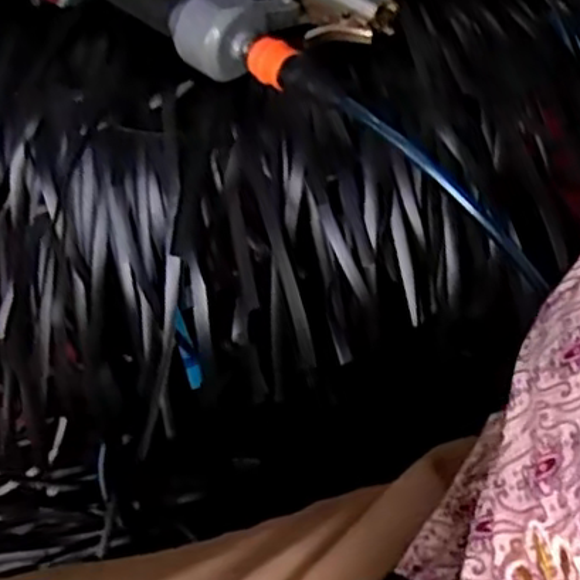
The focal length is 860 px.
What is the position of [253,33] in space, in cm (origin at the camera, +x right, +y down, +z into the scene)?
(-2.3, -15.9, 52.6)

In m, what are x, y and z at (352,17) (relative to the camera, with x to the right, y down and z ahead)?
(0.041, -0.178, 0.550)

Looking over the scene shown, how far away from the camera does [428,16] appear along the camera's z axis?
594 millimetres

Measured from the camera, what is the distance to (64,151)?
1.869 ft

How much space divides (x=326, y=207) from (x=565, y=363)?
30.7 centimetres

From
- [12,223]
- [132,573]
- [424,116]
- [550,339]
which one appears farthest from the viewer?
[12,223]

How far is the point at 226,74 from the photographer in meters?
0.537

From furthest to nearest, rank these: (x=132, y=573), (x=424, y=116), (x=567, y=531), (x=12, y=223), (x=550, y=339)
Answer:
(x=12, y=223), (x=424, y=116), (x=132, y=573), (x=550, y=339), (x=567, y=531)

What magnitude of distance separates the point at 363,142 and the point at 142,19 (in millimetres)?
170

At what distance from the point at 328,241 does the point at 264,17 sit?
0.151 metres

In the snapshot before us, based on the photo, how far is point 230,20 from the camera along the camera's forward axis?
51.2 cm

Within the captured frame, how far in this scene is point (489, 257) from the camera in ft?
1.758

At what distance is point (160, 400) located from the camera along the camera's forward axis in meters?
0.577

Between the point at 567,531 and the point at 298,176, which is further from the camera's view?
the point at 298,176

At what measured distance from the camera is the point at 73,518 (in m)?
0.890

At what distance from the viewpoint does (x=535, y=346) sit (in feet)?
0.867

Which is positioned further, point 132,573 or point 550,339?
point 132,573

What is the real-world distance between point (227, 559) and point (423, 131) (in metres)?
0.266

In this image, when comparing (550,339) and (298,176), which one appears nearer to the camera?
(550,339)

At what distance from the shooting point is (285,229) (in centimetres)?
56.6

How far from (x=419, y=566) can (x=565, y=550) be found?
0.139 metres

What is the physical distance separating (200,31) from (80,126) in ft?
0.337

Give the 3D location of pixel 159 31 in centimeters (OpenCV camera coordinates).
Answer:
(-8.5, -16.9, 55.9)
